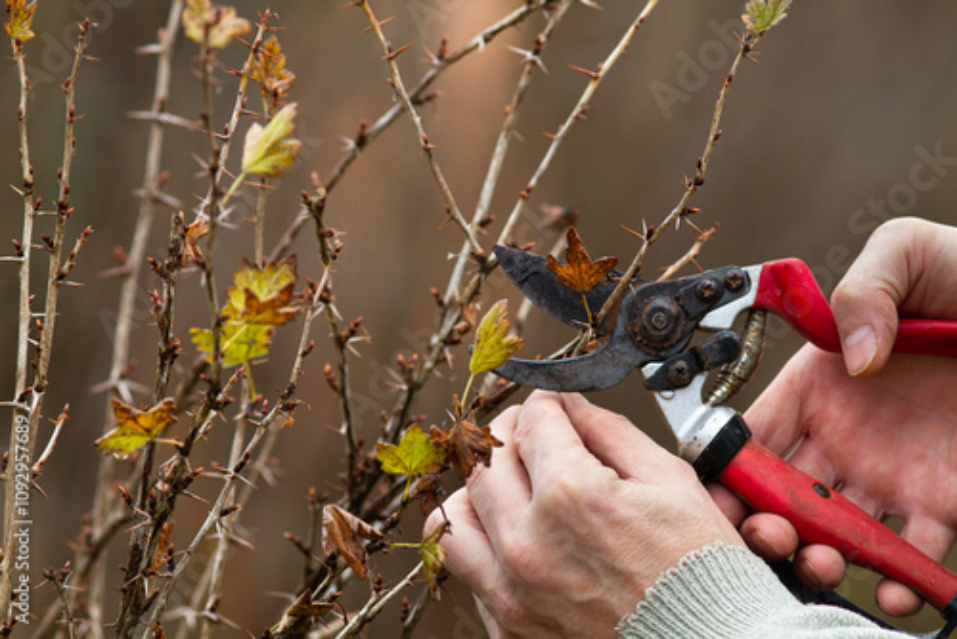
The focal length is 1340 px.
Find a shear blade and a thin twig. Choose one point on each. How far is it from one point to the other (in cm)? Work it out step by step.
Shear blade: pixel (577, 370), depth ≈ 48.2 cm
Thin twig: pixel (688, 180), depth ≈ 45.9 cm
Difference across the image ≈ 7.5 cm
Depth difference = 48.2 - 45.9 = 2.3 cm
Total distance = √(difference across the image² + depth difference²) = √(7.5² + 2.3²) = 7.8 cm
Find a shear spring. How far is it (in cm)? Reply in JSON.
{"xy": [743, 362], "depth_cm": 50.5}
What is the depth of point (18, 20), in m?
0.430
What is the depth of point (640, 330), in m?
0.493
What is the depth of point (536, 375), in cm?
47.8
